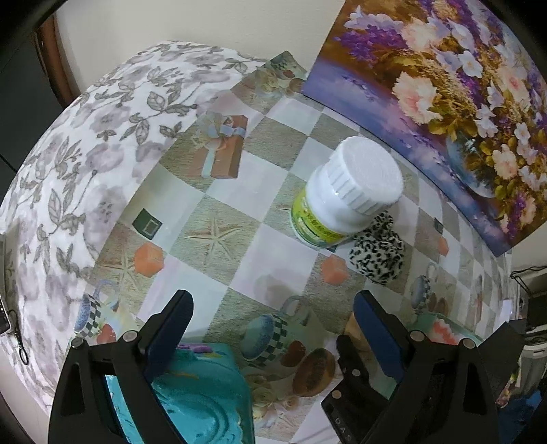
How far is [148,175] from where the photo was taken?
0.168m

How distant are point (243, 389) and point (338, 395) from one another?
7.5cm

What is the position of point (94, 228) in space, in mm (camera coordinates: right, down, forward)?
(-184, -6, 159)

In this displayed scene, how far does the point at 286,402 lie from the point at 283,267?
13.4 cm

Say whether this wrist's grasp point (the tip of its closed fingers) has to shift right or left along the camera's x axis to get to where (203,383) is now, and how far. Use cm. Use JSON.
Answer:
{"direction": "left", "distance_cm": 3.2}

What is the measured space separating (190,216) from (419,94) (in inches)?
13.15

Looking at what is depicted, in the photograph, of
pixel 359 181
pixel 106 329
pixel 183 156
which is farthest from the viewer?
pixel 183 156

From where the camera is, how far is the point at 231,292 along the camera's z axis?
174 millimetres

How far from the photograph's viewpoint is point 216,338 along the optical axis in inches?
6.28

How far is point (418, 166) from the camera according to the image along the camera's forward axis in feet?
0.901

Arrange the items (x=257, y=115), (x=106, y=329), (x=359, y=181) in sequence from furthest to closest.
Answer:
1. (x=257, y=115)
2. (x=106, y=329)
3. (x=359, y=181)

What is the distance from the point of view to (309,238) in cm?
17.6

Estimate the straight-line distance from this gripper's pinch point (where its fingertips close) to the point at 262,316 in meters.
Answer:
0.057

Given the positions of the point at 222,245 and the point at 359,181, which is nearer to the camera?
the point at 359,181

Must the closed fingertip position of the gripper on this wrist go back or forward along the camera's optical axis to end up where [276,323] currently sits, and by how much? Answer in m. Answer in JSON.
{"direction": "forward", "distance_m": 0.043}

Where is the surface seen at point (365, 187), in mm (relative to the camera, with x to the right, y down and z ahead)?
(51, -26, 106)

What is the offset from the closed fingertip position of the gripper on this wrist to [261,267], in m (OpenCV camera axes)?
(-0.010, -0.005, 0.055)

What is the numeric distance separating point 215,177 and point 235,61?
0.261 m

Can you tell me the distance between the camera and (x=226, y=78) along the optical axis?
254mm

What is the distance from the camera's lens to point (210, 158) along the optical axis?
8.00 inches

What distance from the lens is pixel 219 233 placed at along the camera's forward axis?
18.6 centimetres

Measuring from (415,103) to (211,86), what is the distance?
0.299 metres

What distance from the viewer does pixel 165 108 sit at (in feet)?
0.714

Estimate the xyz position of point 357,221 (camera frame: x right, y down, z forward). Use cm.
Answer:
(5.7, -0.9, 13.2)

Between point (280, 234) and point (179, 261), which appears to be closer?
point (179, 261)

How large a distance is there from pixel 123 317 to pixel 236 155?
198 mm
